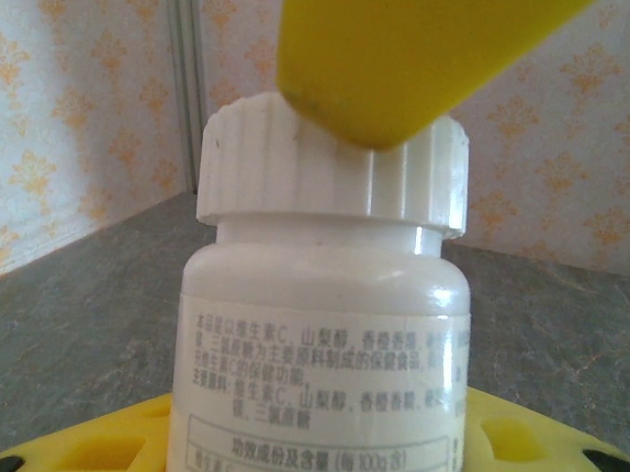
Is the white pill bottle at x=322, y=341 out past 2 cm from the camera? Write 1 for yes and 0 for no.

1

Is the point at x=101, y=205 out past 30 cm from the camera? Write 1 for yes and 0 for no.

1

Is the point at x=7, y=302 out past 20 cm from the camera? Write 1 for yes and 0 for no.

1

Is the point at x=304, y=245 out past 2.7 cm from the camera? Write 1 for yes and 0 for no.

1

Is the point at x=584, y=369 out past 20 cm from the camera? Write 1 for yes and 0 for no.

1

